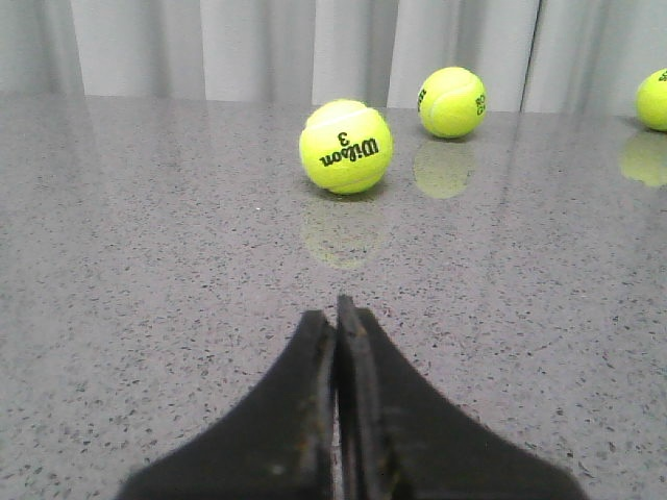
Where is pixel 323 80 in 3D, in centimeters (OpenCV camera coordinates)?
(-1.3, -17.6, 61.8)

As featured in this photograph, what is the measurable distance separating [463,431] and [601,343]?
7.53 inches

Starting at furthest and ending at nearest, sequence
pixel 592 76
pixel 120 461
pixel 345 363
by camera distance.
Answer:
pixel 592 76
pixel 120 461
pixel 345 363

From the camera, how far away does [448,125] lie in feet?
1.60

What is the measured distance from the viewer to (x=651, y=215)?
1.156ft

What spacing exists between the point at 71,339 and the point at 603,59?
25.18 inches

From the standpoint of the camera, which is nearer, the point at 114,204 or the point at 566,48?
the point at 114,204

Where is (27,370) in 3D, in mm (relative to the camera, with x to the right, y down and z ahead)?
(-126, 59, 212)

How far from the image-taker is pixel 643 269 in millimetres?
288

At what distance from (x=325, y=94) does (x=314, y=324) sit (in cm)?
54.5

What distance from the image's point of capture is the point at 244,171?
1.392 ft

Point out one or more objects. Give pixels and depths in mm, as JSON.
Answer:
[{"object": "Wilson ball", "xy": [346, 146], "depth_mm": 341}]

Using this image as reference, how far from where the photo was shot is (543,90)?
0.61 m

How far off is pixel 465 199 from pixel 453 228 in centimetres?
5.2

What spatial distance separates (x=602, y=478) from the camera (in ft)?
0.55

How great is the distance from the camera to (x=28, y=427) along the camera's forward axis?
0.18 metres

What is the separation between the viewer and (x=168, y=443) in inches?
7.07

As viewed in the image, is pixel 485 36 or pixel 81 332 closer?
pixel 81 332
